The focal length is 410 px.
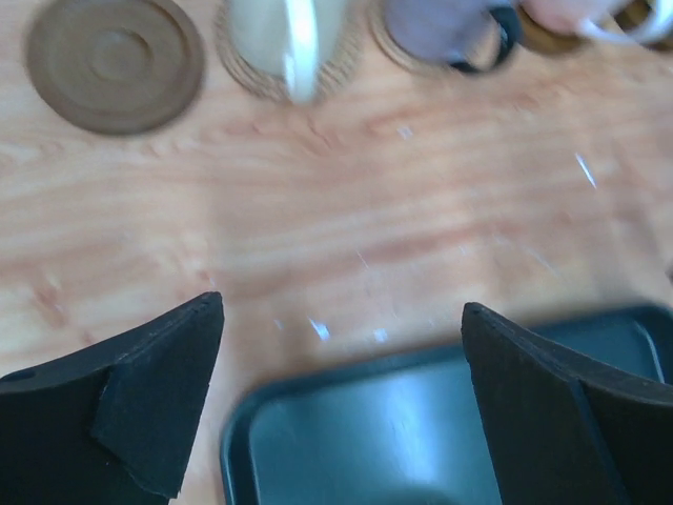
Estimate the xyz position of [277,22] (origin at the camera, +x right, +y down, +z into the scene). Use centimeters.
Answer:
(-3.9, -13.6, 23.8)

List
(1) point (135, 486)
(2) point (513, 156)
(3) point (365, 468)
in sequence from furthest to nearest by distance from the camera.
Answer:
(2) point (513, 156), (3) point (365, 468), (1) point (135, 486)

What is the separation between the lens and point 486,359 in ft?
0.399

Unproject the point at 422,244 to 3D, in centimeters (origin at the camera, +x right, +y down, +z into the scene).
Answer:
(5.8, -0.8, 29.9)

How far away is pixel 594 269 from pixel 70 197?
382mm

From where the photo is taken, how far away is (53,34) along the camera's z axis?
0.265m

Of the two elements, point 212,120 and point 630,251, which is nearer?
point 212,120

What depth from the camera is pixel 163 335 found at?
0.334 feet

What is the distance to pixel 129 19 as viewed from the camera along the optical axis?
0.277m

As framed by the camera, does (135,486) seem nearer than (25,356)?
Yes

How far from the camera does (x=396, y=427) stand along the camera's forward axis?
0.274 m

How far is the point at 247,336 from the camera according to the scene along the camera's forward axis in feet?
0.878

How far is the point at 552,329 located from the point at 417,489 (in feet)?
0.487

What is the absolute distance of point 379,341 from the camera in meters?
0.283

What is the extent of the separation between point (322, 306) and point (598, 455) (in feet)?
0.717

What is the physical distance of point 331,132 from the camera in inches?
11.81

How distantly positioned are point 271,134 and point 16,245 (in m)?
0.176
